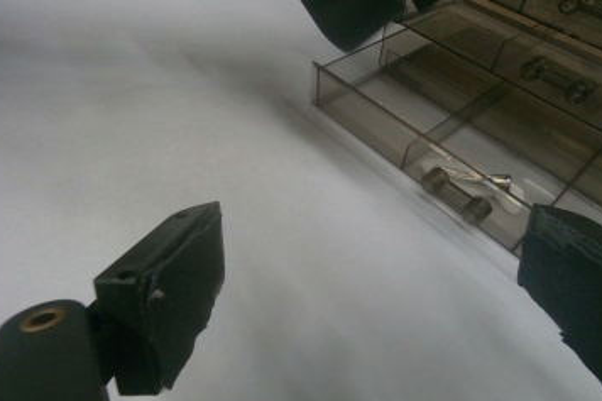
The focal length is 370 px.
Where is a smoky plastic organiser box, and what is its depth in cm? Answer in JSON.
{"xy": [519, 105], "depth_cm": 21.3}
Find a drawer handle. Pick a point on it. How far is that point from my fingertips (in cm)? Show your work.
Where the fingertips would meet: pixel (363, 224), depth ≈ 11.2 cm
Drawer handle: pixel (536, 70), depth ≈ 19.7 cm
Ahead = object depth - fingertip depth = 19.7 - 11.2 = 8.5 cm
Right of the fingertips ≈ 10.0 cm
Down from the fingertips ≈ -7.8 cm
Straight-line distance = √(ahead² + right² + down²) = √(8.5² + 10.0² + (-7.8)²) = 15.3 cm
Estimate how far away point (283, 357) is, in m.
0.139
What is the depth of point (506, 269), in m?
0.173
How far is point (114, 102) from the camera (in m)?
0.225
